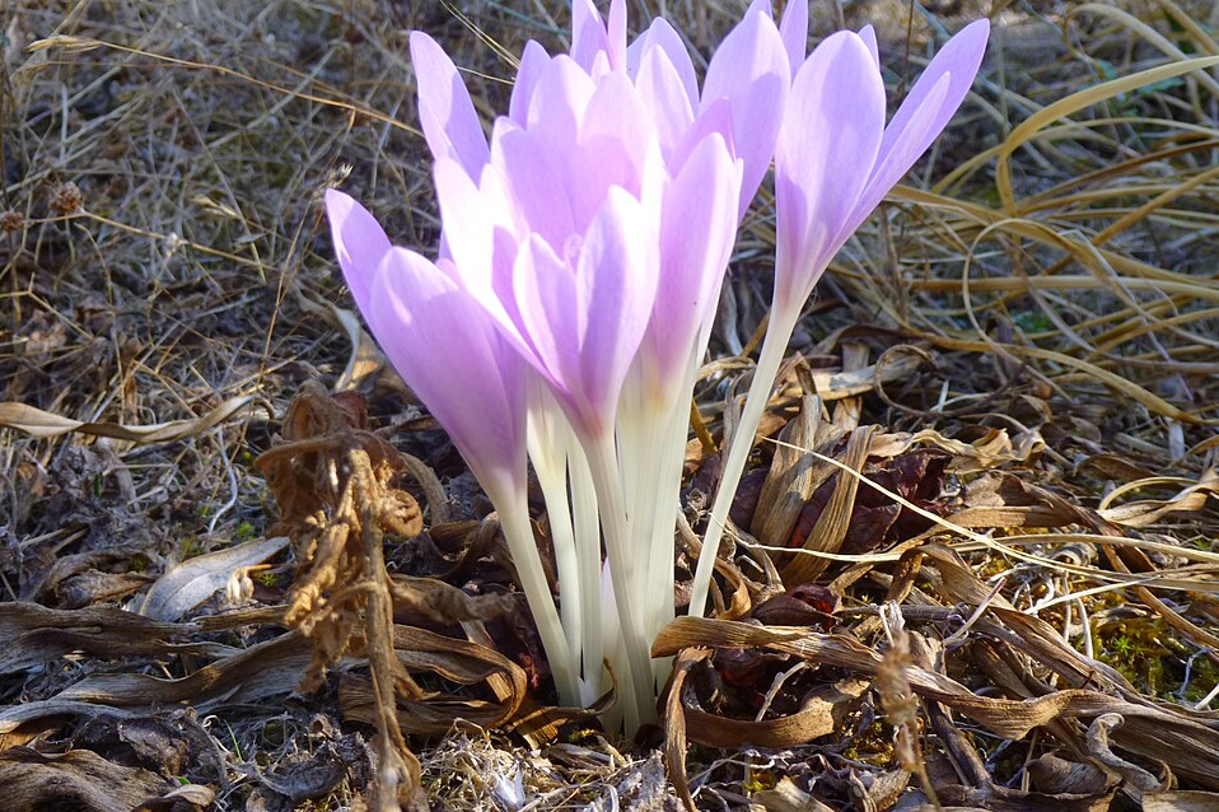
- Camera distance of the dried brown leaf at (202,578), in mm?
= 399
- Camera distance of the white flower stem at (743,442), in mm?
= 336
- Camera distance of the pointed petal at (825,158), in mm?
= 311
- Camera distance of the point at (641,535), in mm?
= 326
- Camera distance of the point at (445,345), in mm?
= 293
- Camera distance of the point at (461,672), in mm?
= 346
